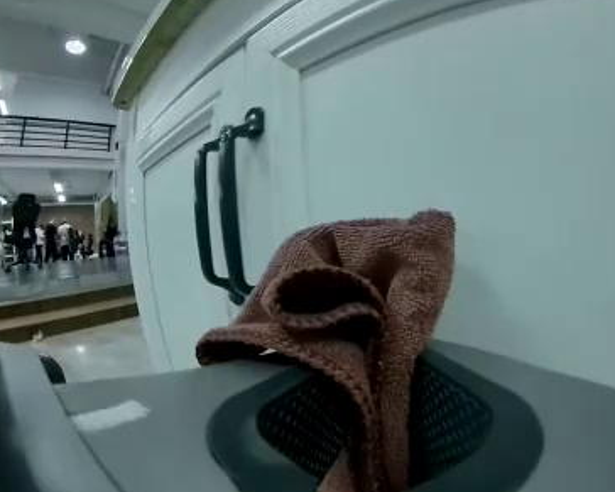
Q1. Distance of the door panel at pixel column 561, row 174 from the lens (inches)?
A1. 2.2

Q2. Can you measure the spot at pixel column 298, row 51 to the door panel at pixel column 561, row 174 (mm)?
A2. 147

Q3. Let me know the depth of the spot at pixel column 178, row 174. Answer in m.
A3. 0.256

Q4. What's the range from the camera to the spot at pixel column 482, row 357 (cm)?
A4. 7.1

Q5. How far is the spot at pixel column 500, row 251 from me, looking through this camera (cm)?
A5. 7.5

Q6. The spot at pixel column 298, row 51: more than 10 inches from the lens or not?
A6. No

